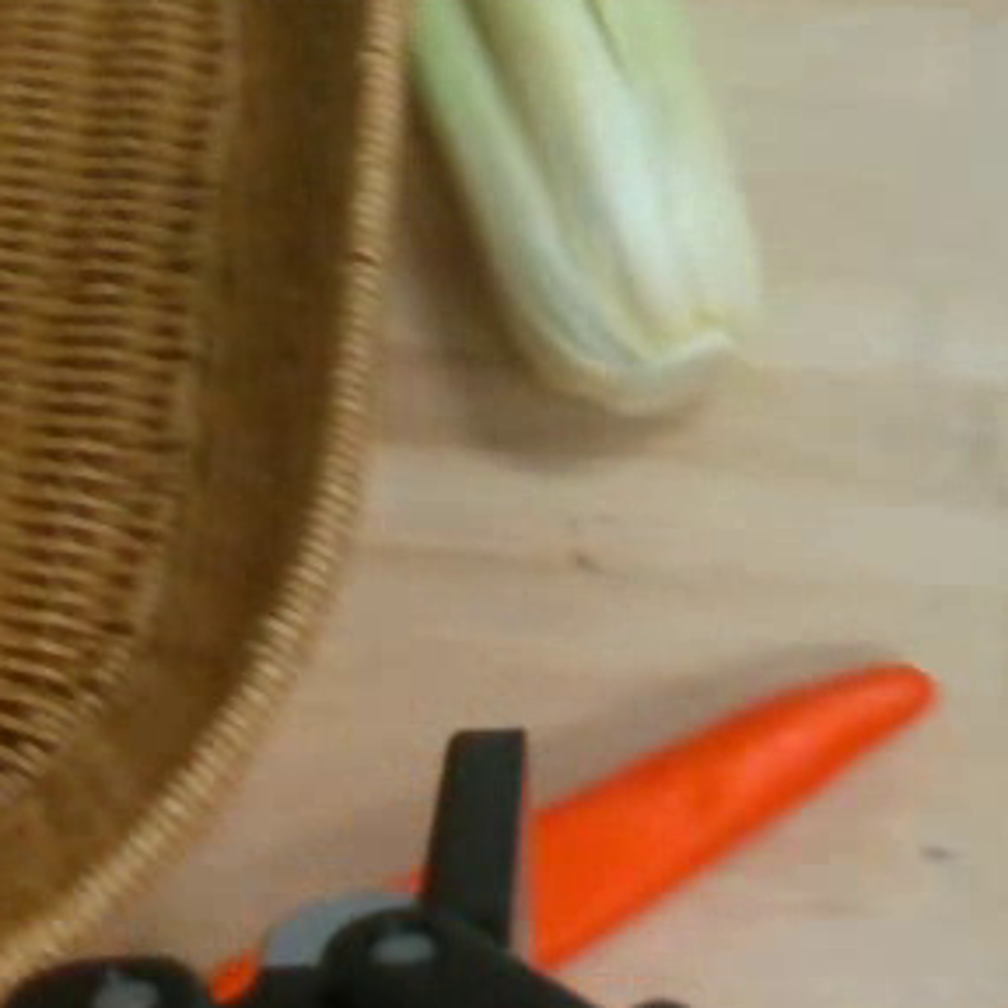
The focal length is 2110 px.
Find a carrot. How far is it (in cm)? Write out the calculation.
Pixel: (638, 834)
Opposite edges: (679, 740), (745, 839)
Span in pixels = sqrt((745 - 679)**2 + (839 - 740)**2) = 119 px
True span ~ 2.3 cm
Distance from the camera = focal length * true span / span in pixels = 2110 * 2.3 / 119 = 40.8 cm
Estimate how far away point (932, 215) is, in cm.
48.9
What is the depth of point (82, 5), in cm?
49.9
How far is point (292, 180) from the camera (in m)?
0.469
